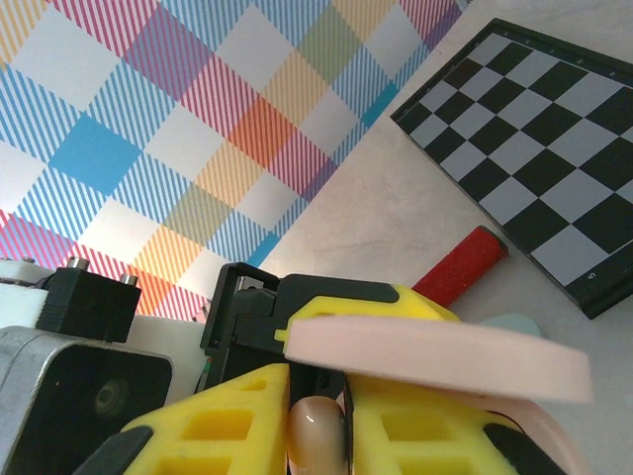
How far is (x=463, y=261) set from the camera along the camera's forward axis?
1.259 feet

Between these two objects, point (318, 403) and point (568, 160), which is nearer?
point (318, 403)

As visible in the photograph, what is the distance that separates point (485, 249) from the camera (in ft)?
1.235

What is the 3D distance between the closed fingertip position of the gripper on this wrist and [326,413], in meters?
0.007

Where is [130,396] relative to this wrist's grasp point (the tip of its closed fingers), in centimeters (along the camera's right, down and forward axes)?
(-4.7, 0.4, 0.4)

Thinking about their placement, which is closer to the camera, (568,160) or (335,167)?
(568,160)

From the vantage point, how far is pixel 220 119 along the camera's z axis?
59.4 cm

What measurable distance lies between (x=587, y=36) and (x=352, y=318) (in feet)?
1.791

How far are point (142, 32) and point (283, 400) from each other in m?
0.563

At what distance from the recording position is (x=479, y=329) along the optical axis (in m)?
0.062

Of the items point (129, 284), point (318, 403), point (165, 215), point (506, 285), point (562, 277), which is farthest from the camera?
point (165, 215)

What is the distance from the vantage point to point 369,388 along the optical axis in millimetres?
77

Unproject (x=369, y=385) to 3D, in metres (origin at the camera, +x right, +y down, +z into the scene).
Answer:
(0.012, 0.029, 0.078)

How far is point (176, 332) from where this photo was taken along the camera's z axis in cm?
13.4

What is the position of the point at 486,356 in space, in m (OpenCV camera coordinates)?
(0.026, 0.018, 0.058)

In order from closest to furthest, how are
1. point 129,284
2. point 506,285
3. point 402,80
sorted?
point 129,284 → point 506,285 → point 402,80

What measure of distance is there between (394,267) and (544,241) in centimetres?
18.1

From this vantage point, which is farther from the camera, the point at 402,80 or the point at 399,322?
the point at 402,80

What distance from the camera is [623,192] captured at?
30.9cm

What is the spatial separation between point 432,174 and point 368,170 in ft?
0.384

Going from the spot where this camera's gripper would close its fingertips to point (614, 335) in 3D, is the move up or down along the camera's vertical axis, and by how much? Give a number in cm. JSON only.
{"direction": "down", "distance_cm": 4.2}

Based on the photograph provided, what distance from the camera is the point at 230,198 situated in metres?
0.662

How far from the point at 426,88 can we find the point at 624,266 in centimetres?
34.1

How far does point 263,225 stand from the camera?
715 mm

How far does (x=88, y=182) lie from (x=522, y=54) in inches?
23.16

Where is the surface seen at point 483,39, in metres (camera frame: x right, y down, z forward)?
(0.223, -0.260, 0.501)

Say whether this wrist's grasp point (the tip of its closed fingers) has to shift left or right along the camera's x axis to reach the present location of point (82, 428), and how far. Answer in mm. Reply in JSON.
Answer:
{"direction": "left", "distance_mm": 52}
